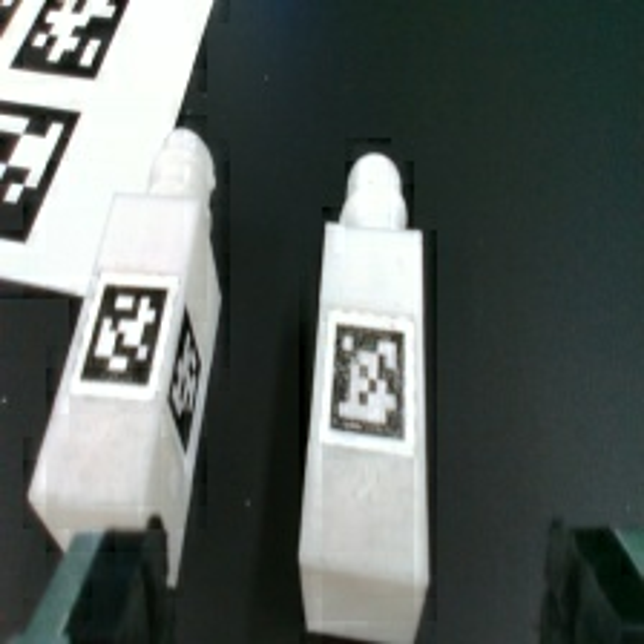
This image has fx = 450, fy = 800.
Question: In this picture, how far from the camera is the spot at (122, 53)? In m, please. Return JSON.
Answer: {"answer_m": 0.231}

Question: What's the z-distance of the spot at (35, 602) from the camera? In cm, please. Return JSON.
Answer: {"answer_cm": 13.6}

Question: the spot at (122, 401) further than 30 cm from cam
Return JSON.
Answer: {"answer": false}

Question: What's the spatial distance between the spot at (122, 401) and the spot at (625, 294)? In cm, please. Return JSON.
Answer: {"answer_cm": 17.5}

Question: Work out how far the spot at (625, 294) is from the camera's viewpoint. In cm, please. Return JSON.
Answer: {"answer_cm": 17.0}

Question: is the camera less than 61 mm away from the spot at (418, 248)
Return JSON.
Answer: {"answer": false}

